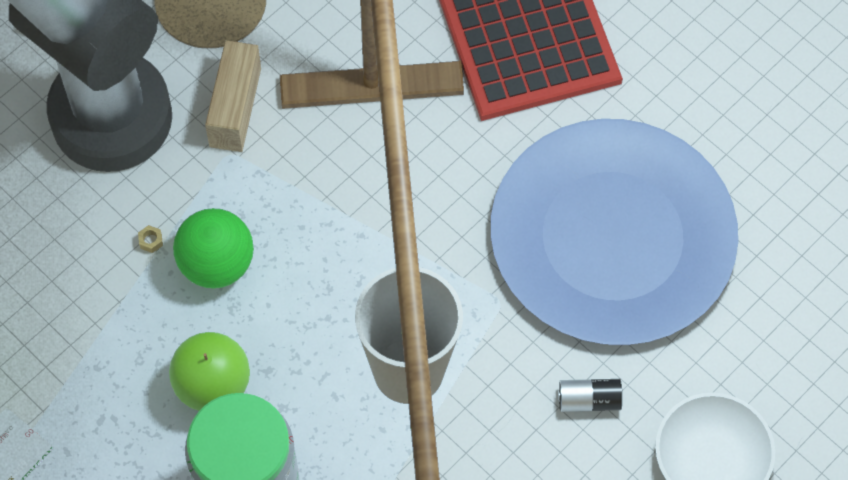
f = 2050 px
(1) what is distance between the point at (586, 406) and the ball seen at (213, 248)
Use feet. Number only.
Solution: 1.1
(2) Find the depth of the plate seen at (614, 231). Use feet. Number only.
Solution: 5.7
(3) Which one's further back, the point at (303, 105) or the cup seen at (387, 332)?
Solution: point at (303, 105)
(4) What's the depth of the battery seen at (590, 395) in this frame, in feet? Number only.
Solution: 5.5
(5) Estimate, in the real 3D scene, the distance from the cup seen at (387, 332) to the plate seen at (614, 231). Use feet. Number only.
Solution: 1.3
